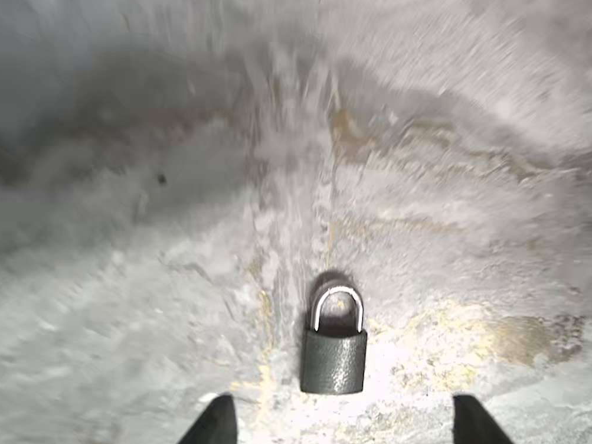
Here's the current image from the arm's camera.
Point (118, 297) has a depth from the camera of 202 mm.
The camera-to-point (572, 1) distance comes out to 206 mm.
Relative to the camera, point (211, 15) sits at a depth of 195 mm.
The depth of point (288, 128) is 201 mm.
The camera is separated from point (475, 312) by 215 mm.
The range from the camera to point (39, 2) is 190 mm.
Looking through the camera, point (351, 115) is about 203 mm away.
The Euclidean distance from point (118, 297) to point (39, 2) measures 130 mm.
